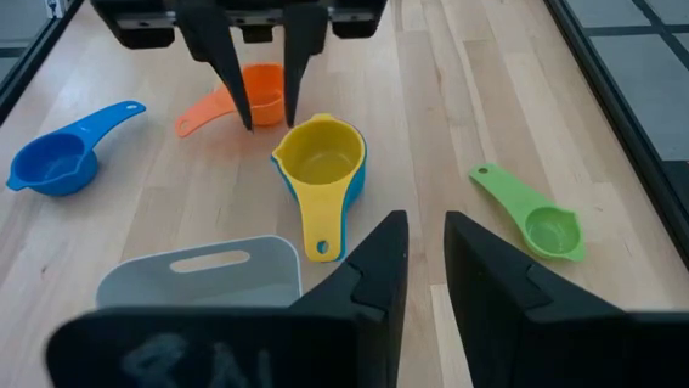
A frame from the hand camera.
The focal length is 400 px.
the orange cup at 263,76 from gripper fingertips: 40.7cm
